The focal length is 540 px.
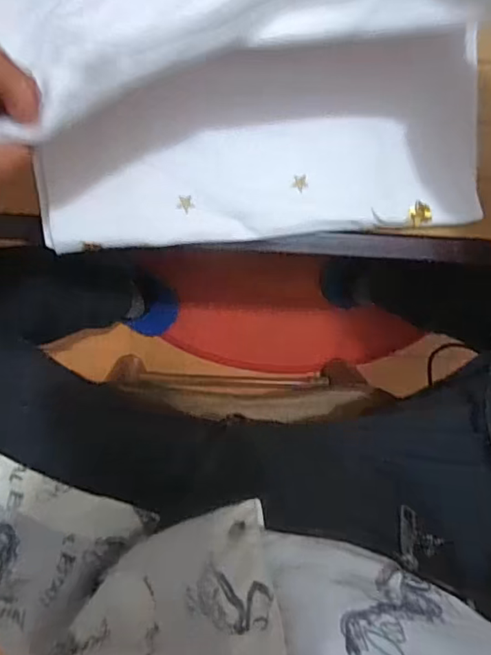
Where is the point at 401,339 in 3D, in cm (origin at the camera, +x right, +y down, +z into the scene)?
(23.3, 1.1, 80.3)

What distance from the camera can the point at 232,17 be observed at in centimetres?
28.2

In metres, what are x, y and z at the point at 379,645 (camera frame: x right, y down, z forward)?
(0.058, 0.132, 0.248)

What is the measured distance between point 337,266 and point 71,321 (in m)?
0.387

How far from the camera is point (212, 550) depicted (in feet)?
1.050

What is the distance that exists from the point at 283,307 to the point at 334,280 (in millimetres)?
90

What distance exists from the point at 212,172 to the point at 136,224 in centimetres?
7.5

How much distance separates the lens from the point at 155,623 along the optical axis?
313 millimetres

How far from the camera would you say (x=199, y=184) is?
1.396 feet

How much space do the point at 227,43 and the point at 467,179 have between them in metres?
0.242

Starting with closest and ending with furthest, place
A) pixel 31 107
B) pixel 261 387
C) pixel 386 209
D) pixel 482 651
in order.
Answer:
pixel 482 651
pixel 31 107
pixel 386 209
pixel 261 387

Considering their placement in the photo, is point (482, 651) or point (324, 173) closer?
point (482, 651)

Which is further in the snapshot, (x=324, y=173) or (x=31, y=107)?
(x=324, y=173)

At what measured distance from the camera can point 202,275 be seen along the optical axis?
0.812m

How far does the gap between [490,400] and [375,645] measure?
9.92 inches

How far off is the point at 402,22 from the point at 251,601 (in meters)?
0.323

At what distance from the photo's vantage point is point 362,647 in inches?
9.84

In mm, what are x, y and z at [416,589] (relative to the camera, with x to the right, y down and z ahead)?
(85, 126, 286)

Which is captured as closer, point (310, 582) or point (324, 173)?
point (310, 582)

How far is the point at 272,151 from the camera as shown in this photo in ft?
1.409

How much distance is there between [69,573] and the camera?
0.404m

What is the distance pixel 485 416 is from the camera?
442 mm

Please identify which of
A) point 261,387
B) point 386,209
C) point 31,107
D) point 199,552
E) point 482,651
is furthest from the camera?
point 261,387
